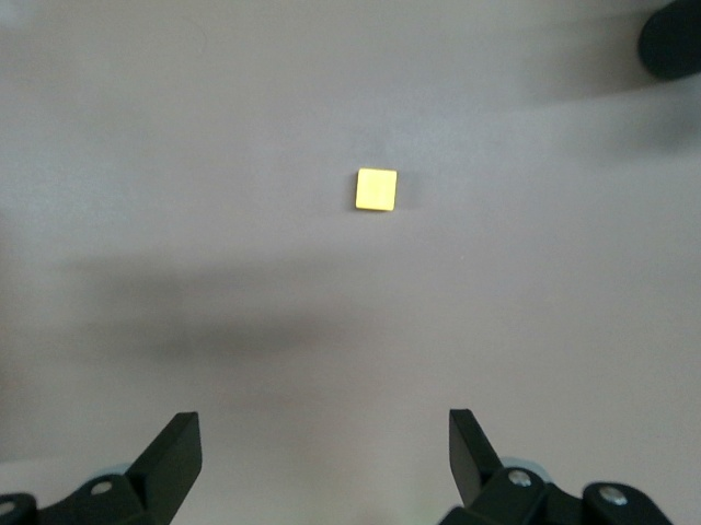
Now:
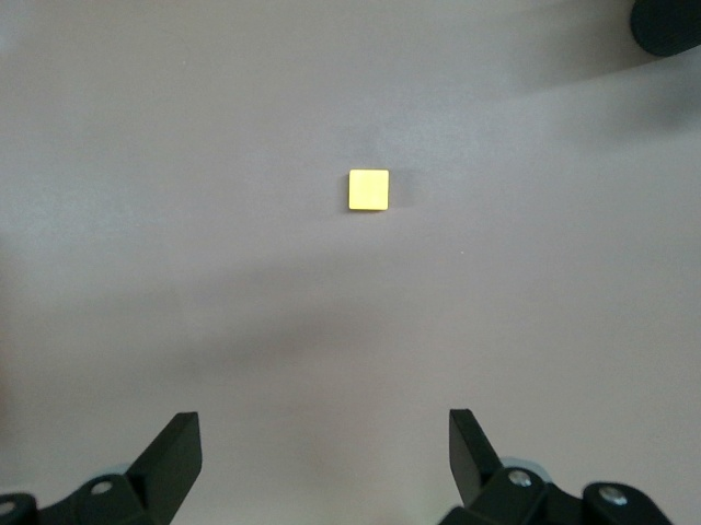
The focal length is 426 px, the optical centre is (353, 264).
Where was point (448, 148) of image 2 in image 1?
[455, 154]
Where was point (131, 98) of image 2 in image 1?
[145, 82]
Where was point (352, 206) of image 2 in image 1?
[358, 204]
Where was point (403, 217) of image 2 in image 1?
[408, 218]
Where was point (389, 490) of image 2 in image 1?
[375, 487]
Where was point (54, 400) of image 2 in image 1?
[44, 380]
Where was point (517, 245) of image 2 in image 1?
[516, 253]
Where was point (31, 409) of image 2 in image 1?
[19, 388]
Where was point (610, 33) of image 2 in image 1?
[618, 54]
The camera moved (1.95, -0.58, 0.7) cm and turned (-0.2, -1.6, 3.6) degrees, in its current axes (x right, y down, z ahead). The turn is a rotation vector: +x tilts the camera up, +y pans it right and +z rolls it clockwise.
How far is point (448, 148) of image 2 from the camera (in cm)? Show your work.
In image 1: (455, 154)
Lens distortion: small
Without the rotation = (455, 154) rotated by (0.2, 1.6, -3.6) degrees = (461, 145)
Shift in x = 461 - 448 = 13 px
Pixels from centre = 461 - 353 = 108 px
Depth = (focal length · move right - pixels from centre · move ahead) / shift = (426 · 1.95 - 108 · 0.7) / 13 = (830.7 - 75.6) / 13 = 755.1 / 13 = 58.1 cm
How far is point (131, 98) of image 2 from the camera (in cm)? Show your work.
In image 1: (145, 82)
Lens distortion: small
Without the rotation = (145, 82) rotated by (0.2, 1.6, -3.6) degrees = (148, 96)
Shift in x = 148 - 131 = 17 px
Pixels from centre = 148 - 353 = -205 px
Depth = (focal length · move right - pixels from centre · move ahead) / shift = (426 · 1.95 - (-205) · 0.7) / 17 = (830.7 - (-143.5)) / 17 = 974.2 / 17 = 57.3 cm
